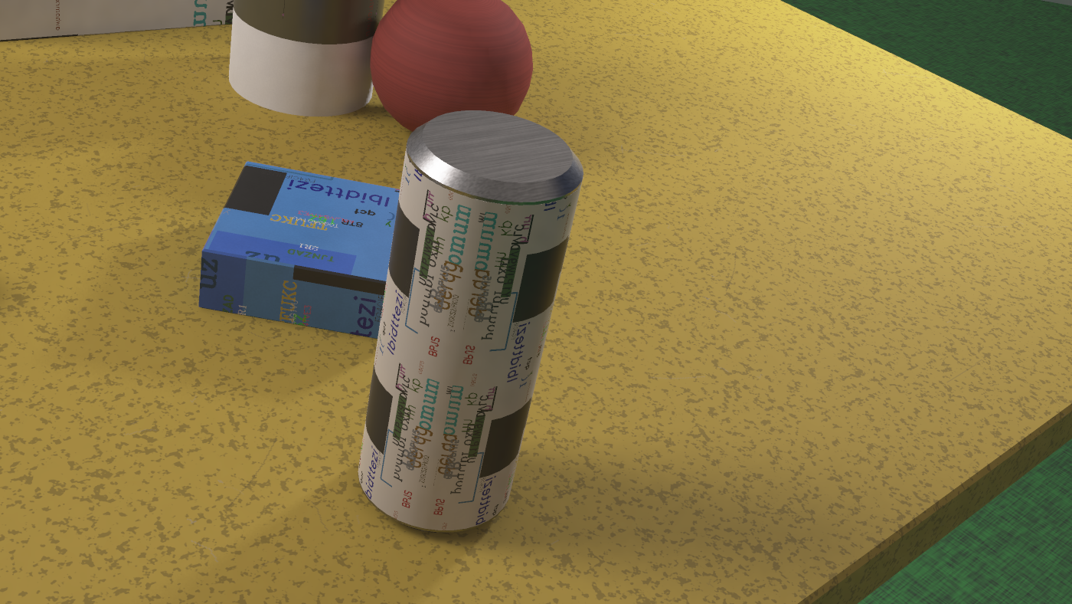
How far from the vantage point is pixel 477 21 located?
2.114ft

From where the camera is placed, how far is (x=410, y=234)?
0.391 metres

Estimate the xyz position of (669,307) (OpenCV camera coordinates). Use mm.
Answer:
(59, 3, 593)

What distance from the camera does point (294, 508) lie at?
44.3 cm

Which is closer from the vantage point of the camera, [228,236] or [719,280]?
[228,236]

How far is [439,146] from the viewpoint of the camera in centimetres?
38.5

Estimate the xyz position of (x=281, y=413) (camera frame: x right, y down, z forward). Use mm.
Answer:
(-92, 40, 482)

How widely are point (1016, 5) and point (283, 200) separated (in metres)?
3.728

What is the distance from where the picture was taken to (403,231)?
1.293 feet

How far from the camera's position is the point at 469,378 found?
40.6cm

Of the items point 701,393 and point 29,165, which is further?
point 29,165

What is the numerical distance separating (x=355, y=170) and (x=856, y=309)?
9.73 inches

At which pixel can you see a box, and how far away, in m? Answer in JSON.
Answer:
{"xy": [301, 250], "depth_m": 0.524}

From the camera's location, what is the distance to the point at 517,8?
869 mm

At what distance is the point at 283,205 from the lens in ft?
1.807

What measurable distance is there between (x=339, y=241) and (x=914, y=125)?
1.436ft

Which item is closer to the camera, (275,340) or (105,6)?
(275,340)

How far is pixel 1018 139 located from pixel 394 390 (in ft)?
1.850
